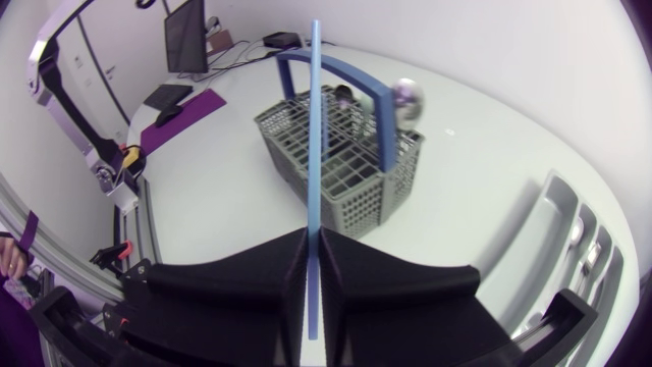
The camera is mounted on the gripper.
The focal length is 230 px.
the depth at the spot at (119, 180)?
36.7 cm
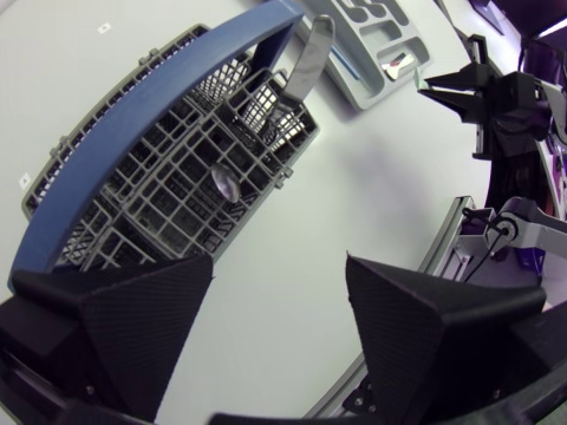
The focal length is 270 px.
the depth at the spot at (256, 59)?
17.9 cm
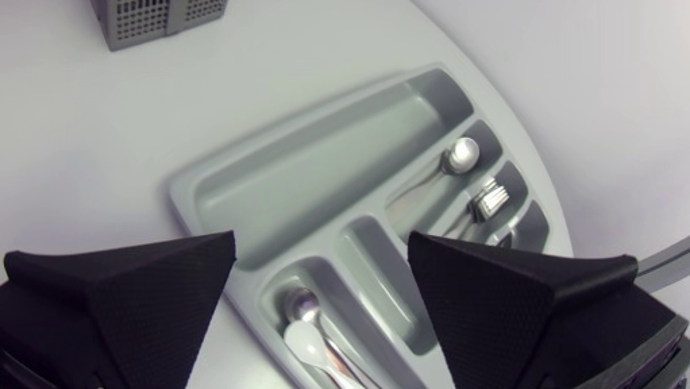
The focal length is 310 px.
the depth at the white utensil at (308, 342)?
21.0 cm
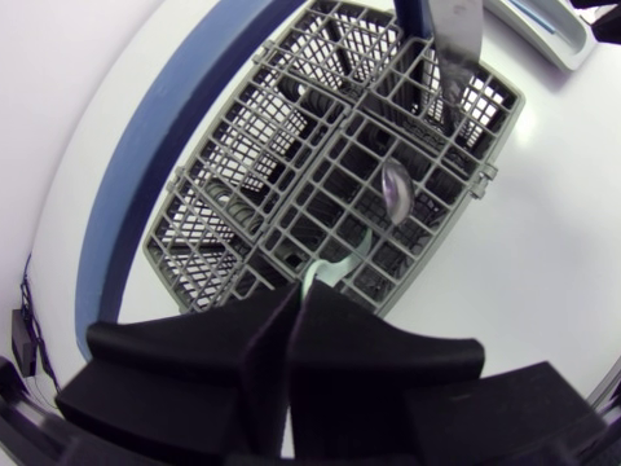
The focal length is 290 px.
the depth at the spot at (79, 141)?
42.1 cm
